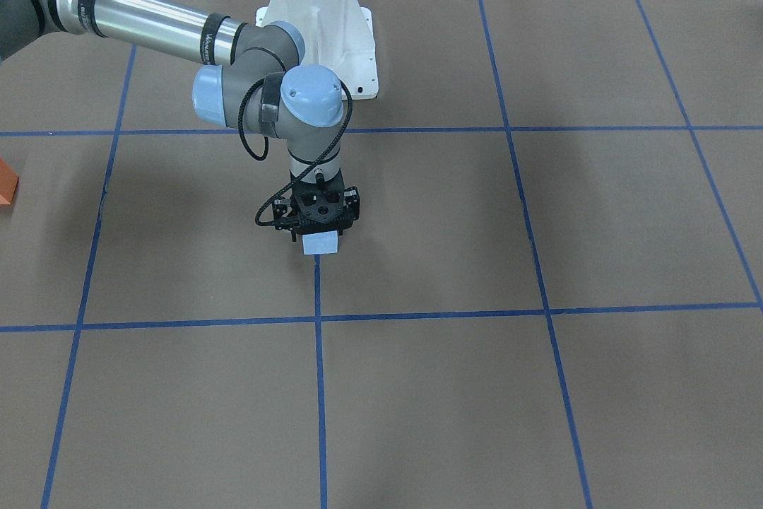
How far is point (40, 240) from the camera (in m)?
0.871
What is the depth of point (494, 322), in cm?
84.6
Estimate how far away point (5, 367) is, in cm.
78.0
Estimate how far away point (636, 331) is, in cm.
85.0
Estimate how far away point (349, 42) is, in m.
1.057
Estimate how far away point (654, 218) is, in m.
0.954
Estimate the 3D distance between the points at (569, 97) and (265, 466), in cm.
96.1
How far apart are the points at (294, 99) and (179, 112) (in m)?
0.515
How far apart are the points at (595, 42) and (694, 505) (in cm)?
96.3
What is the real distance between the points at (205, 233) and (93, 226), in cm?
20.3
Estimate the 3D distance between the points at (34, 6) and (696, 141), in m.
1.228
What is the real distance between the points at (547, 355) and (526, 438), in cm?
14.3
